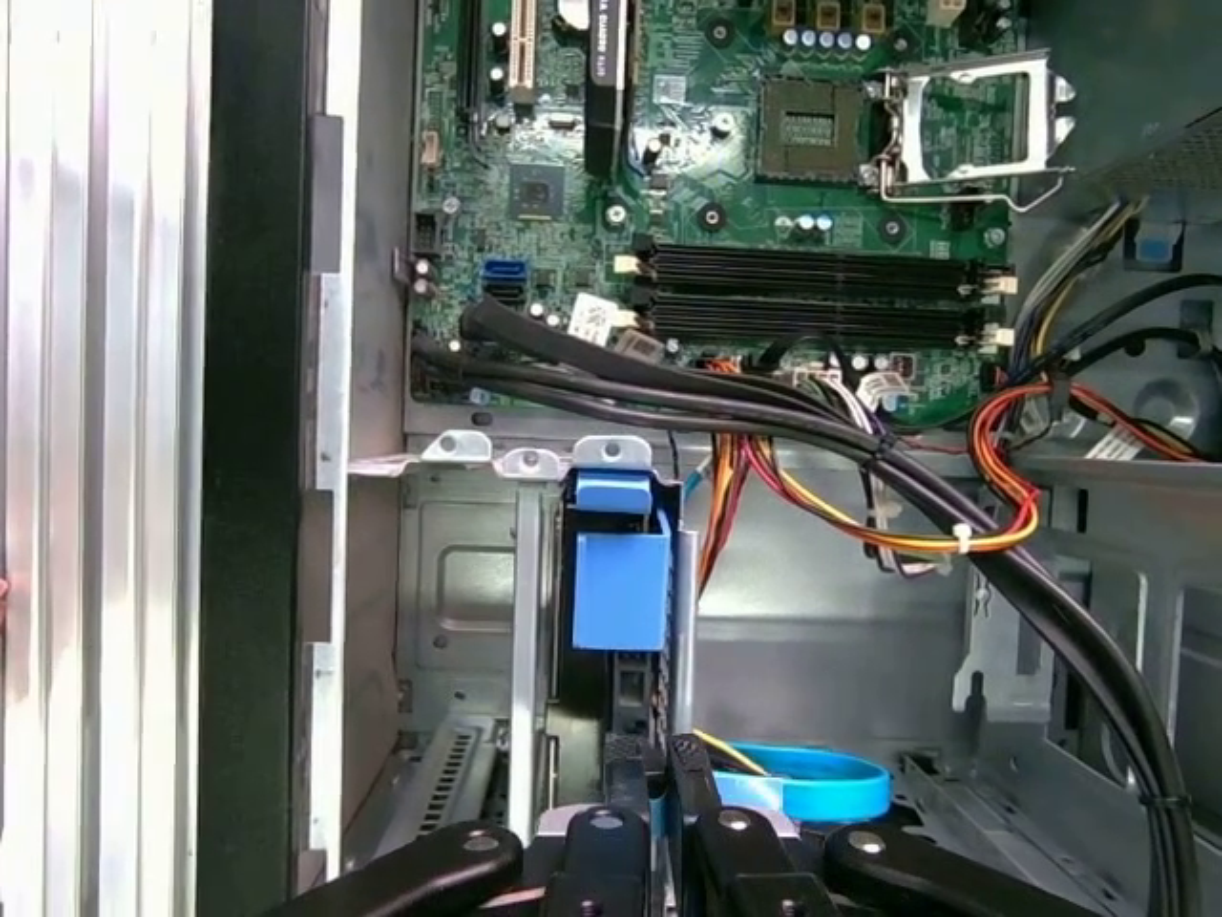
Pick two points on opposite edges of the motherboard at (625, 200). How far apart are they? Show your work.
True size ≈ 24.5 cm
Opposite edges: (414, 194), (1009, 212)
Size in pixels = sqrt((1009 - 414)^2 + (212 - 194)^2) = 595 px
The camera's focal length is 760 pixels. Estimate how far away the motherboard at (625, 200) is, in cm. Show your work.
Depth = focal length * true size / size in pixels = 760 * 24.5 / 595 = 31.3 cm
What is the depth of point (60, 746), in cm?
32.3
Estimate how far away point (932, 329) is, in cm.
30.7
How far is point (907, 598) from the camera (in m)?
0.335
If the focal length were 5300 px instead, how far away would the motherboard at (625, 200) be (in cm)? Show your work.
Depth = focal length * true size / size in pixels = 5300 * 24.5 / 595 = 218.2 cm
